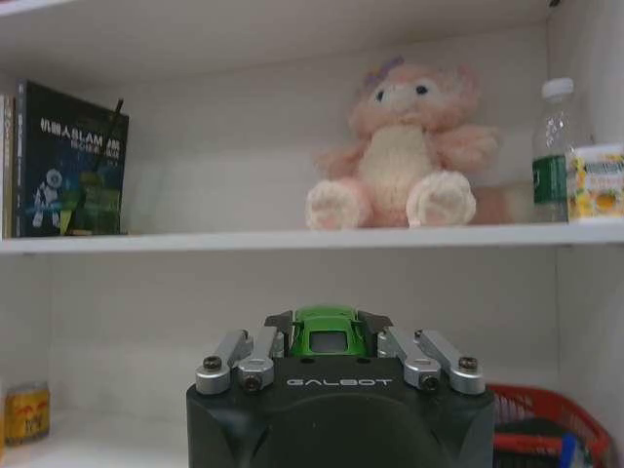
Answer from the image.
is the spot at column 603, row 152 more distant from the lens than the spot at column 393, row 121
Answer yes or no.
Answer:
No.
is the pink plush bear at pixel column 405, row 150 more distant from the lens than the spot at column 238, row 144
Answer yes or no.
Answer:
No.
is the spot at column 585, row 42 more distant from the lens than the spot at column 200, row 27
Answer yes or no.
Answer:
No.
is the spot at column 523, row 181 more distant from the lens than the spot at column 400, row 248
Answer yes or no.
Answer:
No.
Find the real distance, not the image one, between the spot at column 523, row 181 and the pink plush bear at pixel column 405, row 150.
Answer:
184 millimeters.
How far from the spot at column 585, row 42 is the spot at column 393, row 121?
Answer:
242 millimeters.
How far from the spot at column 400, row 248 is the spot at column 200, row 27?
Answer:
468 millimeters.
